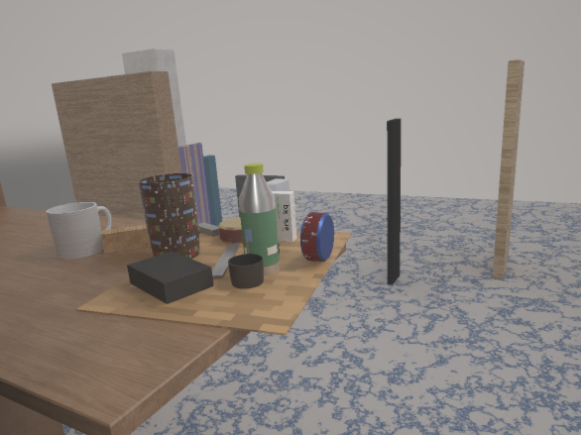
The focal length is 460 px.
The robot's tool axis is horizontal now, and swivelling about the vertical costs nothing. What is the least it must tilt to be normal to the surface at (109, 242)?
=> 0°.
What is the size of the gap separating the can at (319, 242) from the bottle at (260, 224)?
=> 4 centimeters.
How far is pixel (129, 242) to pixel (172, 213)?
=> 18 centimeters.
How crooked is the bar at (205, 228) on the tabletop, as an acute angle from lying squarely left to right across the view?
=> 47°.
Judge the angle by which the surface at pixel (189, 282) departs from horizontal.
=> 90°.
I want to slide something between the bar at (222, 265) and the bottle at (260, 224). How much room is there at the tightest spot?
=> 3 centimeters.
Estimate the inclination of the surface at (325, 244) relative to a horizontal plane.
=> 90°.
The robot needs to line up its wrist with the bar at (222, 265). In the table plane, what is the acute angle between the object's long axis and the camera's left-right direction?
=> 86°.
